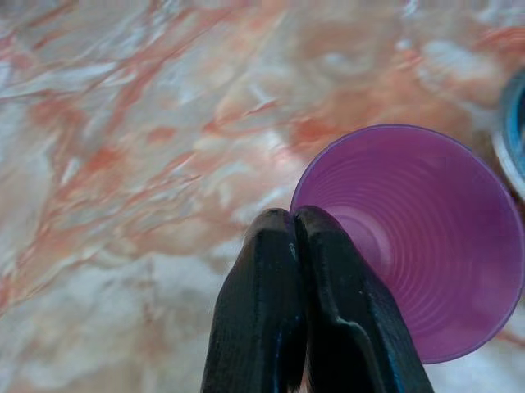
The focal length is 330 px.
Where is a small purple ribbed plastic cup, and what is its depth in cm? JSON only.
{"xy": [425, 212], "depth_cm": 14.7}
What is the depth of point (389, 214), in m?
0.160
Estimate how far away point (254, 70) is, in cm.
30.2
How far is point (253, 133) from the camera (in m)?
0.259
